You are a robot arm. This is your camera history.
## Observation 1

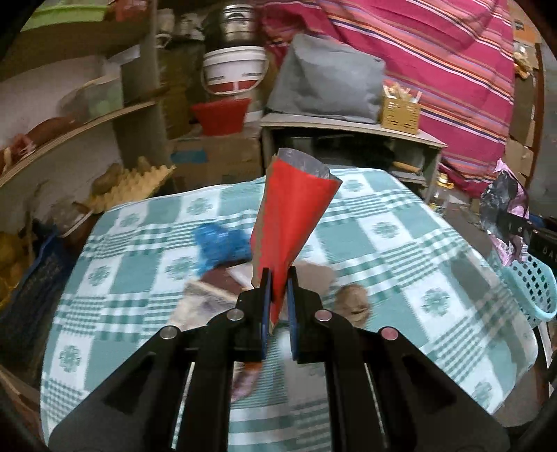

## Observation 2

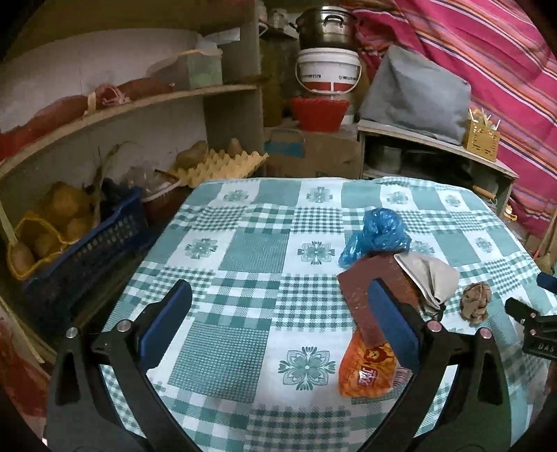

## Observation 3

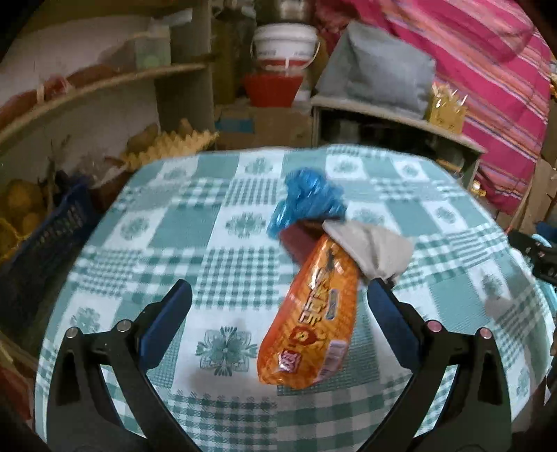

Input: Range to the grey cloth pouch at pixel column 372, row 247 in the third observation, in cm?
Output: around 18.8 cm
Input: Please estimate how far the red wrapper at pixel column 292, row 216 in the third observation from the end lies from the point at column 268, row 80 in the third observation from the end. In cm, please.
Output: around 102.6 cm
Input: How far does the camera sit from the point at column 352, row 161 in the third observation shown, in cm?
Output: around 39.3 cm
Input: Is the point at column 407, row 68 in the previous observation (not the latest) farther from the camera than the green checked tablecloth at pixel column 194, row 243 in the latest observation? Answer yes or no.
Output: yes
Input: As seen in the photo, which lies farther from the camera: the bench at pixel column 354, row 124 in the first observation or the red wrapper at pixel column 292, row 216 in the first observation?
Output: the bench
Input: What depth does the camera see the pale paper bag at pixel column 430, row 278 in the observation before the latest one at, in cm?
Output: around 18.3 cm
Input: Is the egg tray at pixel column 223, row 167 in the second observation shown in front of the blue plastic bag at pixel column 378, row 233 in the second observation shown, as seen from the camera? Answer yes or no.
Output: no
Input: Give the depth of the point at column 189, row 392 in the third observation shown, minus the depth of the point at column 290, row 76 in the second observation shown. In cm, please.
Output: -77.1 cm
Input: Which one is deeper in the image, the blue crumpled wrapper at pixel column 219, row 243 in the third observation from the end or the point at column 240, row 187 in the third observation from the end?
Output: the point at column 240, row 187 in the third observation from the end
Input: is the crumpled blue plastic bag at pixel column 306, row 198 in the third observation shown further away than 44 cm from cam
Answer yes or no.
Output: no
